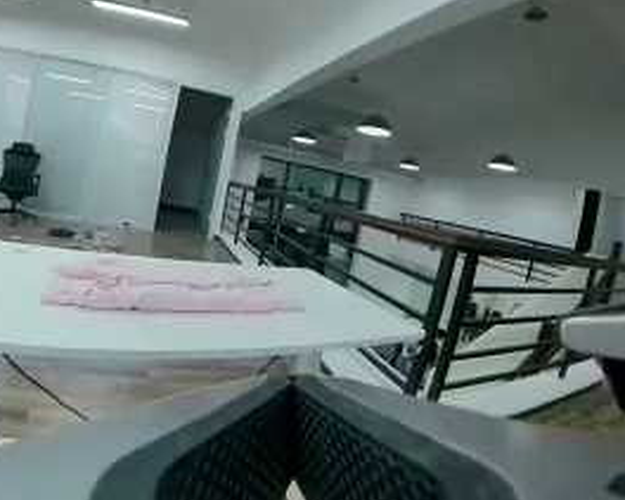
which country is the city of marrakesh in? morocco
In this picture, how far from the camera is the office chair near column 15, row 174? The distance from the camera to the office chair near column 15, row 174 is 3.86m.
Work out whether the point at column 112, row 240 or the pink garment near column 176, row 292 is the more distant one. Of the point at column 112, row 240 and the pink garment near column 176, row 292, the camera is farther from the point at column 112, row 240.
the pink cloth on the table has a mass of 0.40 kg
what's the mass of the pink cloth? 0.40 kg
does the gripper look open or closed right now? closed, tips touching
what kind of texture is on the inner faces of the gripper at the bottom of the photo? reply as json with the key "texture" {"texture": "small repeating dimples in a grid"}
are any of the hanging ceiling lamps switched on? yes, they're lit
